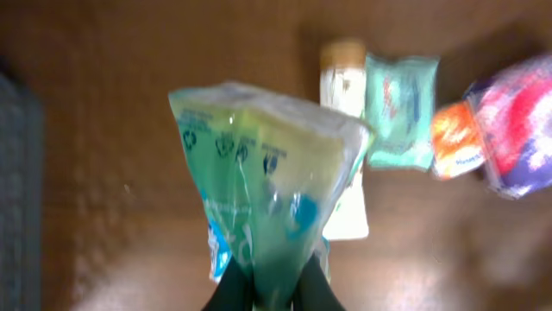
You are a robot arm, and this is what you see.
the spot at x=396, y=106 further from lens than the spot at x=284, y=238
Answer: yes
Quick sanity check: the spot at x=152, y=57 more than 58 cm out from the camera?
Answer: no
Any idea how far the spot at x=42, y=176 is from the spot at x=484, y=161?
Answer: approx. 51.6 cm
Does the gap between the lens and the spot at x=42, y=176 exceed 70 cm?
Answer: no
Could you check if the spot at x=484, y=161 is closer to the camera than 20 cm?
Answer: no
